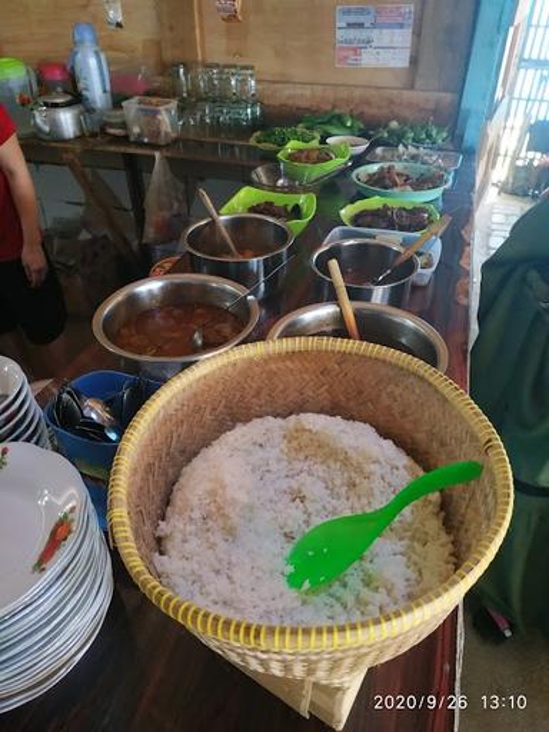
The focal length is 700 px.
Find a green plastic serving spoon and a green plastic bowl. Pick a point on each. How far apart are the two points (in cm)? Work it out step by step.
Green plastic serving spoon: at (362, 529), depth ≈ 69.4 cm
Green plastic bowl: at (378, 205), depth ≈ 149.3 cm
Offset in the image plane ≈ 52.0 cm
Depth offset = 149.3 − 69.4 = 79.9 cm
Distance = √(offset in the image plane² + depth offset²) = √(52.0² + 79.9²) = 95.3 cm
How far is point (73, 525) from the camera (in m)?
0.735
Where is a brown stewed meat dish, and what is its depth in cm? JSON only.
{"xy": [176, 329], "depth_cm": 108.3}
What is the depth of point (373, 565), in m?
0.736
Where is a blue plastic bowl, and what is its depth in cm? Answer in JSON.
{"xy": [82, 446], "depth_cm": 87.0}
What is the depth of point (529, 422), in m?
1.183
